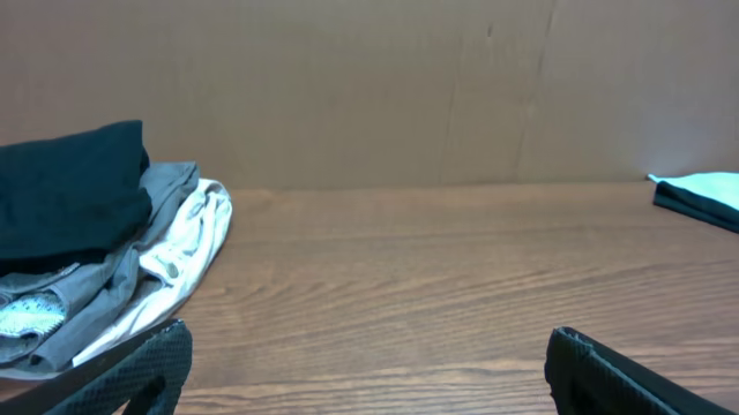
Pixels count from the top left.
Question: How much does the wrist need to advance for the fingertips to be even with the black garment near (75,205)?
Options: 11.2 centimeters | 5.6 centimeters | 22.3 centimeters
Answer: 22.3 centimeters

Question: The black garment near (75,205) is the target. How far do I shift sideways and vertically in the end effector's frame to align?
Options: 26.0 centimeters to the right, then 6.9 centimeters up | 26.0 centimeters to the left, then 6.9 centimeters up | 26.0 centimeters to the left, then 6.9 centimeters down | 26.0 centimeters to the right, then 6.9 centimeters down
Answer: 26.0 centimeters to the left, then 6.9 centimeters down

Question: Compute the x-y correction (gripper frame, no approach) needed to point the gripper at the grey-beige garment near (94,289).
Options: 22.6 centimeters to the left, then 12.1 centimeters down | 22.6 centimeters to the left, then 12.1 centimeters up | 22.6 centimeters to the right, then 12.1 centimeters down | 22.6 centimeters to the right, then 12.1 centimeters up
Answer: 22.6 centimeters to the left, then 12.1 centimeters down

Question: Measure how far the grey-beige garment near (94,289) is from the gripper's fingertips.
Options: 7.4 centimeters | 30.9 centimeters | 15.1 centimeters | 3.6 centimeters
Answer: 30.9 centimeters

